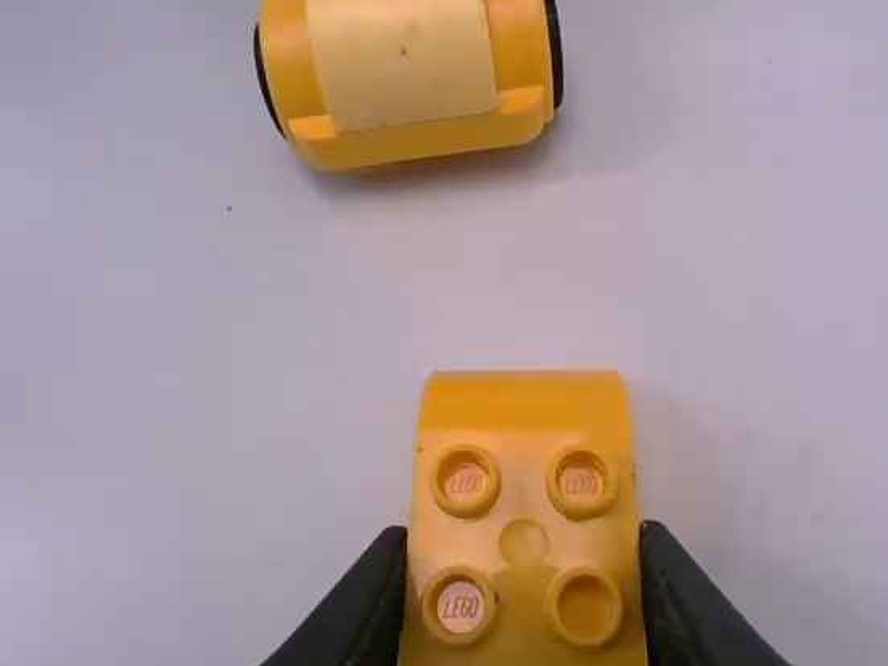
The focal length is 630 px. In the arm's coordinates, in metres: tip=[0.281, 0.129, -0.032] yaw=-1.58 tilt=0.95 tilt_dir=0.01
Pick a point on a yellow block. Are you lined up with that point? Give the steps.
Yellow block: pixel (522, 546)
Spot straight below the gripper: (521, 560)
Error right in the image ≈ 0.001 m
Error up in the image ≈ 0.000 m
Image right, in the arm's axes = (cos(yaw), sin(yaw)) = (cos(-1.58), sin(-1.58)) = (-0.009, -1.000)
Image up, in the arm's axes = (-sin(yaw), cos(yaw)) = (1.000, -0.009)
Move = error right × image right + error up × image up = 0.001 × (-0.009, -1.000) + 0.000 × (1.000, -0.009) = (0.000, -0.001) m
Target = tip + move = (0.281, 0.129) + (0.000, -0.001) = (0.281, 0.128) m
Length of the move = √(0.000² + (-0.001)²) = 0.001 m
Lined up (within 0.02 m)? 0.001 < 0.02, so yes
